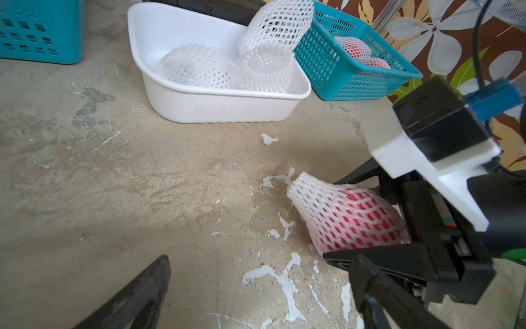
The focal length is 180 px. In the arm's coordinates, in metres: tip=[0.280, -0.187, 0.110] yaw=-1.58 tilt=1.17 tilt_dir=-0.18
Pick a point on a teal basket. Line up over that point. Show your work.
Teal basket: pixel (342, 79)
Going straight down, the gripper lands at: (220, 289)
Error right in the picture ≈ 0.182 m
Error up in the picture ≈ 0.331 m
Picture right, in the arm's axes = (cos(yaw), sin(yaw)) = (cos(-1.58), sin(-1.58)) = (-0.009, -1.000)
Picture up, in the arm's axes = (-sin(yaw), cos(yaw)) = (1.000, -0.009)
Move = error right × picture right + error up × picture up = 0.182 × (-0.009, -1.000) + 0.331 × (1.000, -0.009) = (0.329, -0.185) m
Target = tip + move = (0.280, -0.187) + (0.329, -0.185) = (0.609, -0.372) m
Length of the move = √(0.329² + (-0.185)²) = 0.377 m
Lined up before moving (within 0.02 m)? 0.377 ≥ 0.02, so no
